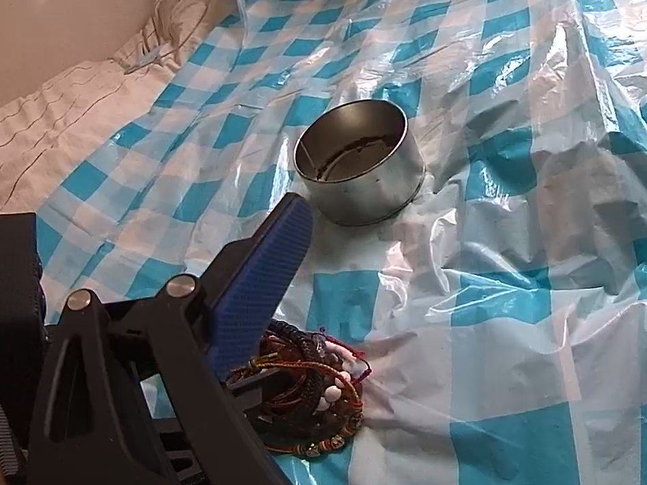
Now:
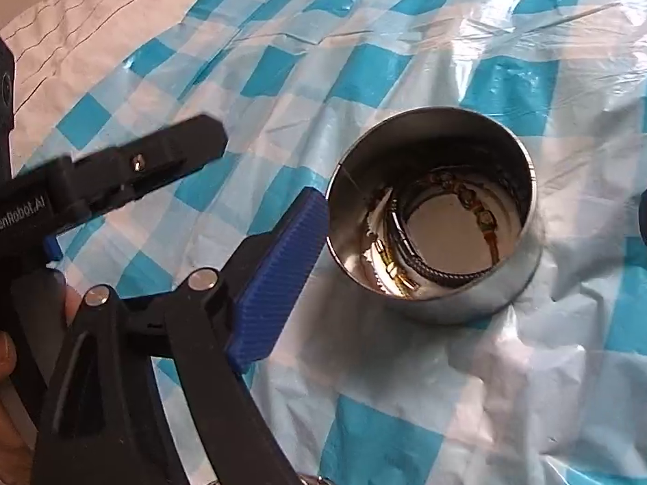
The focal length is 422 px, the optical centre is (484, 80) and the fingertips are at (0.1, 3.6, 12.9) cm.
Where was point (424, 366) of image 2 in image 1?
[365, 243]
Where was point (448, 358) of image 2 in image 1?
[378, 236]
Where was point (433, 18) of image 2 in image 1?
[341, 75]
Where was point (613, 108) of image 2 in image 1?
[452, 90]
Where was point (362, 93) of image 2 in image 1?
[303, 120]
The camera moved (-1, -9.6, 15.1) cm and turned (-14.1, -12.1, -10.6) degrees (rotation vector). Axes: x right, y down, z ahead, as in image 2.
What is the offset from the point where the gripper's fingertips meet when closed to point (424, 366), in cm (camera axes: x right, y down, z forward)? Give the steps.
Match in image 1: (365, 243)
Lens distortion: too large to triangulate
Estimated depth ≈ 15.7 cm
Right of the camera ≈ -2.7 cm
Down from the camera ≈ 12.9 cm
From the fingertips = (right, down, depth) - fingertips = (-2.7, 12.9, 15.7) - (0.1, 3.6, 12.9) = (-2.8, 9.3, 2.8) cm
Between the fingers? no
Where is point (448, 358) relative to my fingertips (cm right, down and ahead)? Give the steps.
Match in image 1: (378, 236)
Lens distortion: too large to triangulate
Estimated depth ≈ 16.0 cm
Right of the camera ≈ -1.6 cm
Down from the camera ≈ 12.6 cm
From the fingertips = (right, down, depth) - fingertips = (-1.6, 12.6, 16.0) - (0.1, 3.6, 12.9) = (-1.7, 9.0, 3.1) cm
Between the fingers? no
